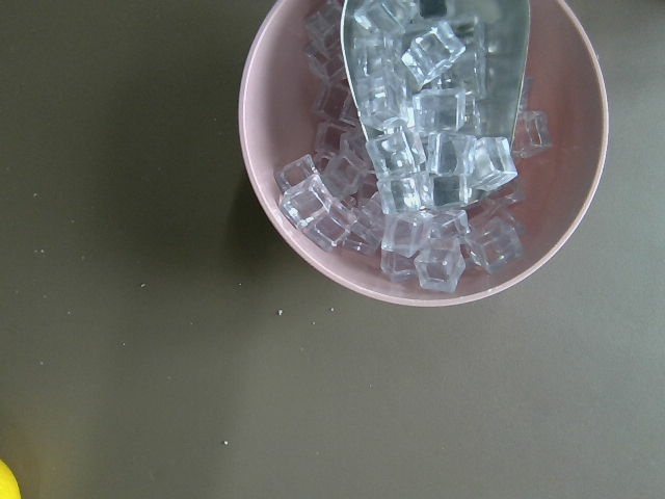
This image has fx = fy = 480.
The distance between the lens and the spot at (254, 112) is 0.26 meters.
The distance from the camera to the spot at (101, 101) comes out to 0.34 meters.
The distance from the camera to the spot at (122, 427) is 0.34 meters.
